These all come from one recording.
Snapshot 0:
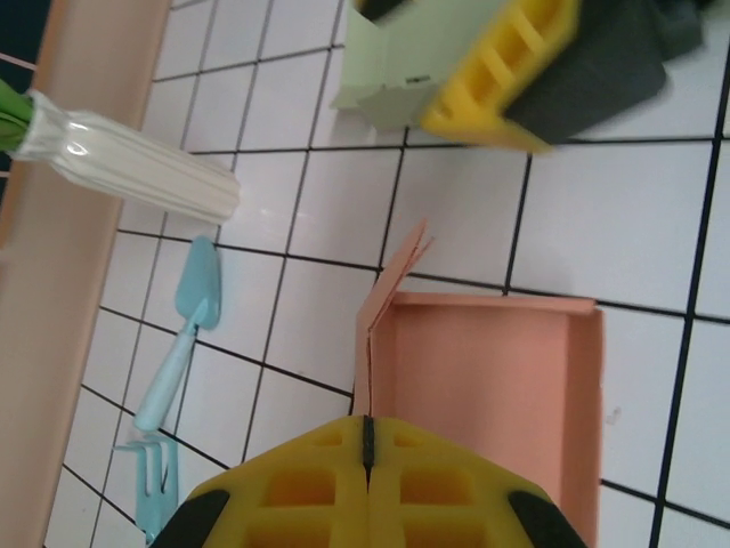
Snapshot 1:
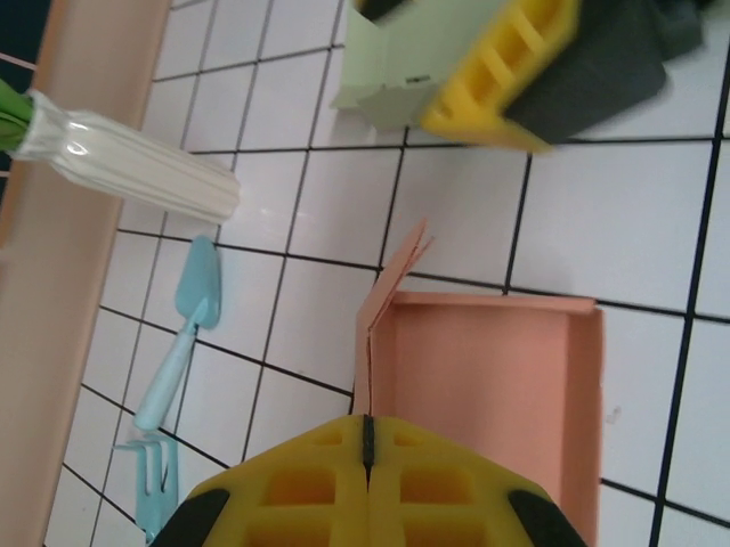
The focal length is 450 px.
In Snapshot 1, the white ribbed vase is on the left.
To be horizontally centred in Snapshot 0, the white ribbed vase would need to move right.
